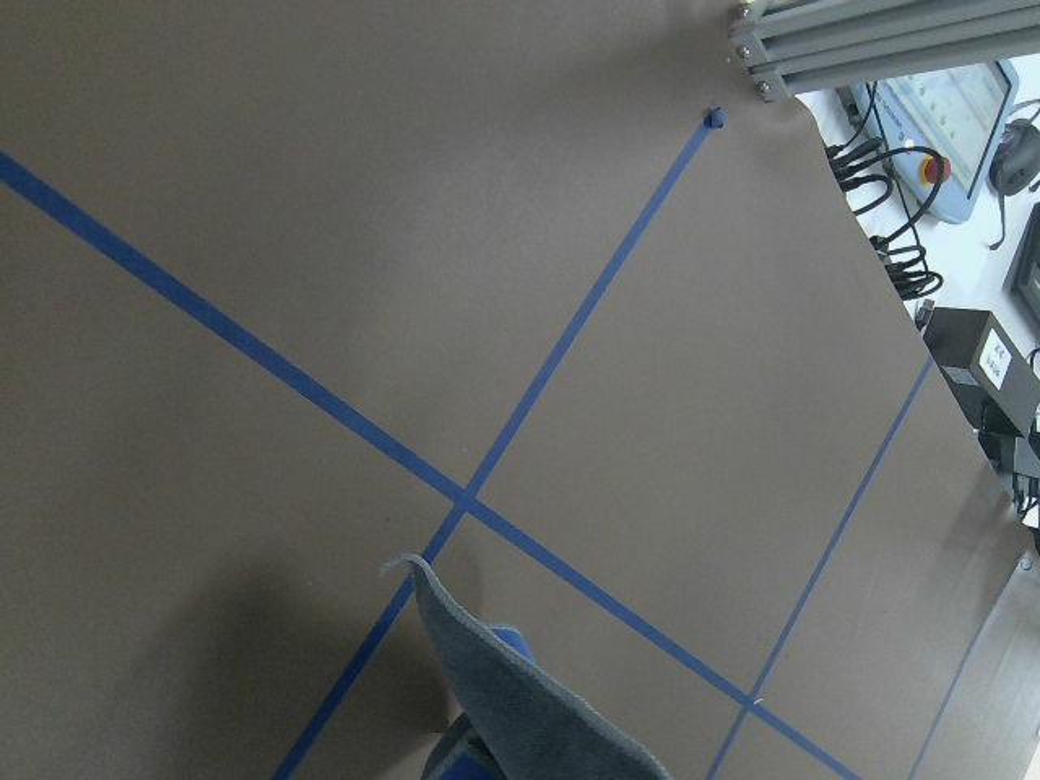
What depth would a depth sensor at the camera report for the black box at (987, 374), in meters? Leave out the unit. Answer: 0.939
